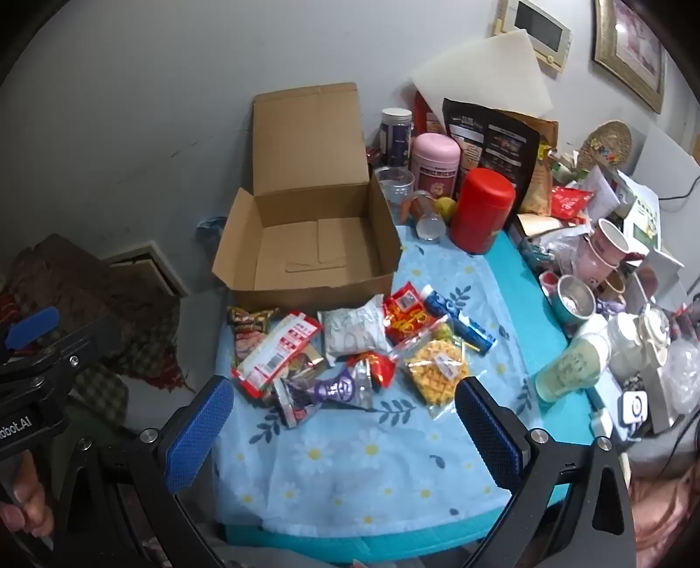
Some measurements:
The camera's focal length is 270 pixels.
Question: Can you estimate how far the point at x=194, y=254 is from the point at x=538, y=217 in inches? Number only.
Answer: 39.1

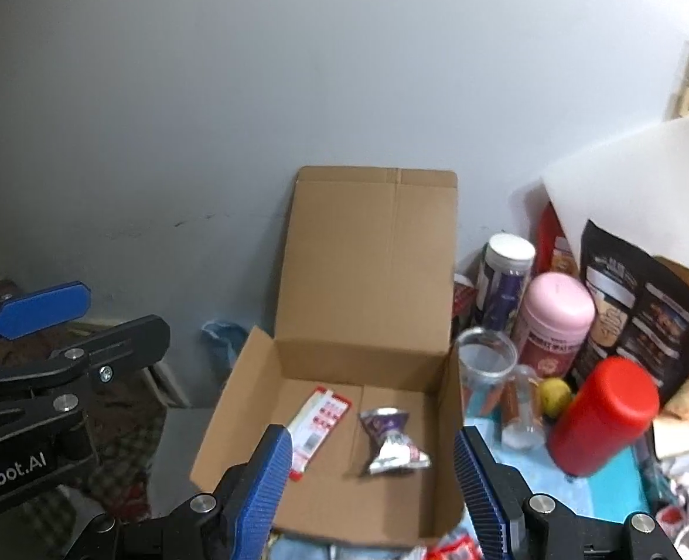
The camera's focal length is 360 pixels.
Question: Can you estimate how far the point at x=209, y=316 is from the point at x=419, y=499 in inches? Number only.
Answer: 22.0

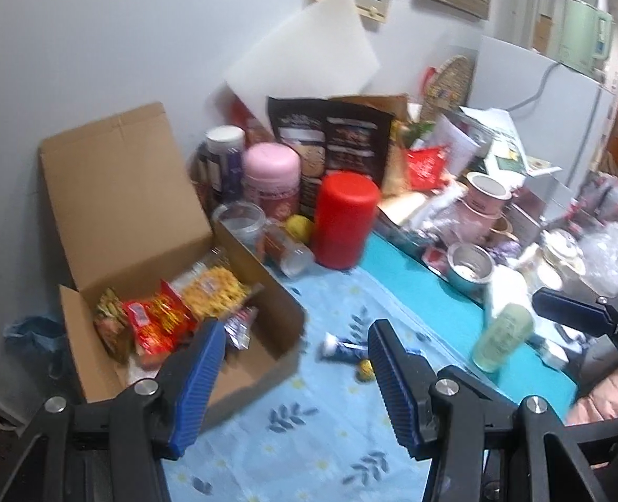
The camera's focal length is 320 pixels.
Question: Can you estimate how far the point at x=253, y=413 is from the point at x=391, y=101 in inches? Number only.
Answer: 20.2

